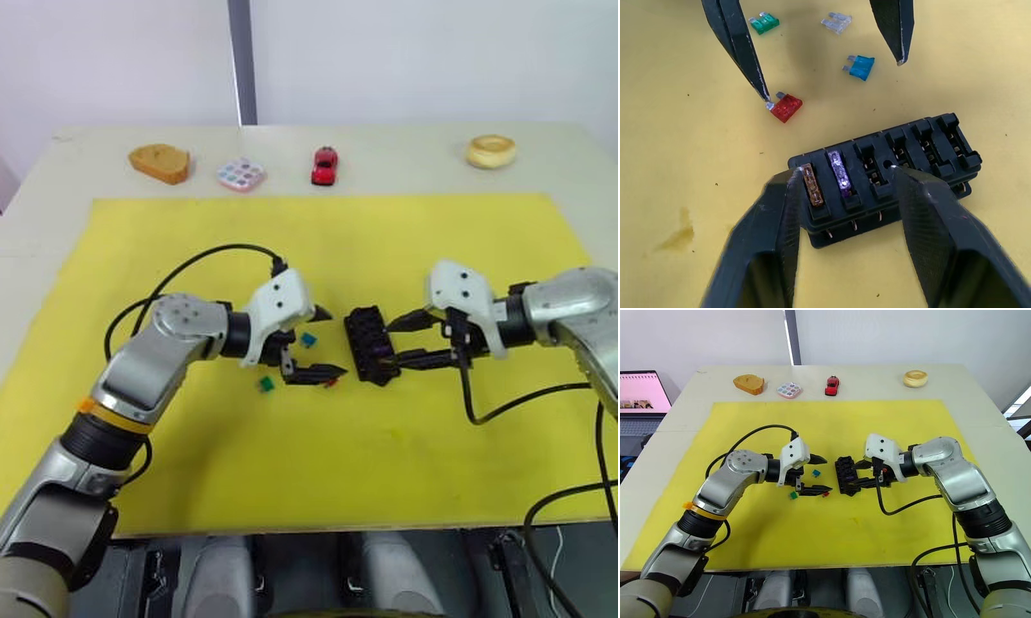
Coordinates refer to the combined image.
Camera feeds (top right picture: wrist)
The camera is separated from the teal fuse seen at (860,66) by seven inches.
When the amber fuse seen at (812,184) and the green fuse seen at (764,25) are compared by distance to the camera, the closer is the amber fuse.
The red fuse seen at (786,108) lies at roughly six inches from the camera.
